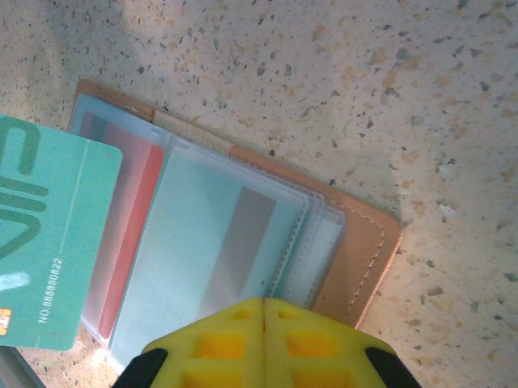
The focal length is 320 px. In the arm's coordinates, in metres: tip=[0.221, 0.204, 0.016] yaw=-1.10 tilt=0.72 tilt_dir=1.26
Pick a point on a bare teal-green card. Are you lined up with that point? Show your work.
Bare teal-green card: pixel (48, 242)
Going straight down, the gripper lands at: (279, 306)
Offset right in the image ≈ -0.081 m
Offset up in the image ≈ 0.020 m
Image right, in the arm's axes = (cos(yaw), sin(yaw)) = (cos(-1.10), sin(-1.10)) = (0.454, -0.891)
Image up, in the arm's axes = (-sin(yaw), cos(yaw)) = (0.891, 0.454)
Move = offset right · image right + offset up · image up = -0.081 · (0.454, -0.891) + 0.020 · (0.891, 0.454) = (-0.019, 0.081) m
Goal = tip + move = (0.221, 0.204) + (-0.019, 0.081) = (0.202, 0.285) m
Distance to move = √((-0.019)² + 0.081²) = 0.083 m
Lined up (within 0.02 m)? 0.083 ≥ 0.02, so no
